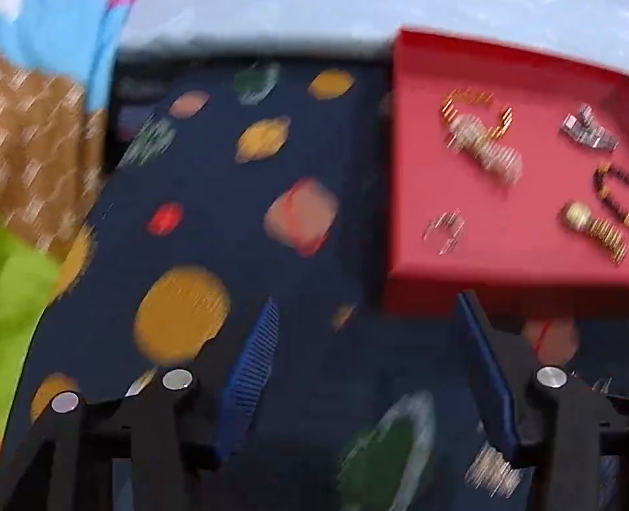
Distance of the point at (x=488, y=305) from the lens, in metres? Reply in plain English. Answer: In this image, the depth of the point at (x=488, y=305) is roughly 0.186 metres.
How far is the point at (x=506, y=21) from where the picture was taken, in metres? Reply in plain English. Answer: From where the picture was taken, the point at (x=506, y=21) is about 0.344 metres away.
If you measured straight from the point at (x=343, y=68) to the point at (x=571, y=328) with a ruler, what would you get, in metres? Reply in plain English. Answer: The vector from the point at (x=343, y=68) to the point at (x=571, y=328) has a length of 0.287 metres.
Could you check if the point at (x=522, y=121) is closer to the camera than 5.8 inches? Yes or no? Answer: No.
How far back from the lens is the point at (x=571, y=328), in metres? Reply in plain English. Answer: The range from the camera to the point at (x=571, y=328) is 0.196 metres.
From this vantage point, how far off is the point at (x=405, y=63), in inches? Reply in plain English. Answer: The estimated depth of the point at (x=405, y=63) from the camera is 12.5 inches.
